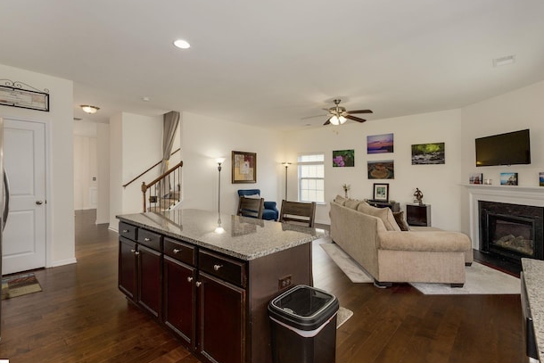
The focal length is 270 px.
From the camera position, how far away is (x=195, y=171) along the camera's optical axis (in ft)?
19.3

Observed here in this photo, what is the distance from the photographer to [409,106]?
5253mm

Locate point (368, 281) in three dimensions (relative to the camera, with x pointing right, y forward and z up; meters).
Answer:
(1.22, 3.40, -1.26)

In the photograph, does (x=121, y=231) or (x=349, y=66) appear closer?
(x=121, y=231)

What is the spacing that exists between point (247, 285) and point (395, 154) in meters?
5.73

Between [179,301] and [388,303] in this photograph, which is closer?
[179,301]

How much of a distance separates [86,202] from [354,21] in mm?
10396

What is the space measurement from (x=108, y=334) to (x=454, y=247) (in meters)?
3.58

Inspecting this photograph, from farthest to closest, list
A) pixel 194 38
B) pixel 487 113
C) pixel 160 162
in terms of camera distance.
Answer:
pixel 160 162
pixel 487 113
pixel 194 38

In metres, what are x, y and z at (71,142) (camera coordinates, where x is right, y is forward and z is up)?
(-2.97, 3.90, 0.58)

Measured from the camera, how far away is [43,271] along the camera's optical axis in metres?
3.60

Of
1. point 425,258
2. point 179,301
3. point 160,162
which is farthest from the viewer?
point 160,162

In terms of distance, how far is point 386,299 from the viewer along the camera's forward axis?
9.65ft

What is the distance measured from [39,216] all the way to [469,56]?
19.3 ft

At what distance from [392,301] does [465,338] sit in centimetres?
71

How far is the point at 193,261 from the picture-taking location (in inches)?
73.6

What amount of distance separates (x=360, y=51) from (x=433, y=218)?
173 inches

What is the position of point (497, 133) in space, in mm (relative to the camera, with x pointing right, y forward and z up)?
(3893, 4657, 836)

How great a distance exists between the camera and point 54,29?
2494 millimetres

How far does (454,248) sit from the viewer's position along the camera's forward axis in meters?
3.08

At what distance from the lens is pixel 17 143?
3449 mm

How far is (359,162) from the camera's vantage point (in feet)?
22.3

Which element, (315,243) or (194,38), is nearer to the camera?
(194,38)
